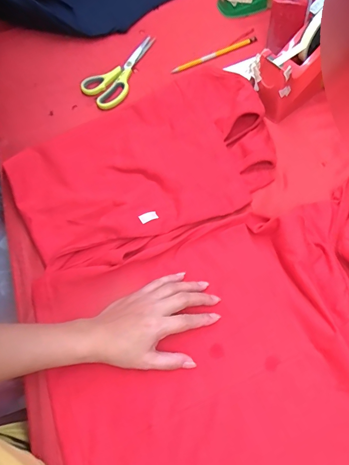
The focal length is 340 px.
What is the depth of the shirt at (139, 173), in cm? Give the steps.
Edge pixels: (25, 224), (264, 111)
Physical size ≈ 38.7 cm
Apparent size = √((264 - 25)² + (224 - 111)²) = 264 px
Depth = focal length · physical size / apparent size = 340 · 38.7 / 264 = 49.8 cm
